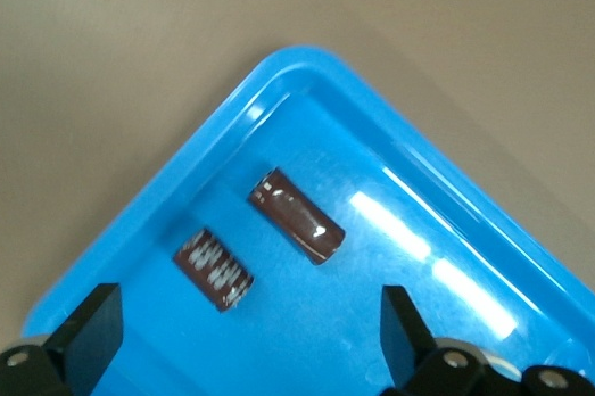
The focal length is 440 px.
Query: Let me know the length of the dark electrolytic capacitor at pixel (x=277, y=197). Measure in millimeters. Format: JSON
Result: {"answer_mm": 61}
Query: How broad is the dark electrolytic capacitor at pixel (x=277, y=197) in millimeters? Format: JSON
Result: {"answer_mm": 25}
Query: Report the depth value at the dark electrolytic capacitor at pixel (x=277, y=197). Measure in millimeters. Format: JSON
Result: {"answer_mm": 266}
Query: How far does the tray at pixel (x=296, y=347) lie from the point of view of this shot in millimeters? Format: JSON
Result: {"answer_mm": 290}
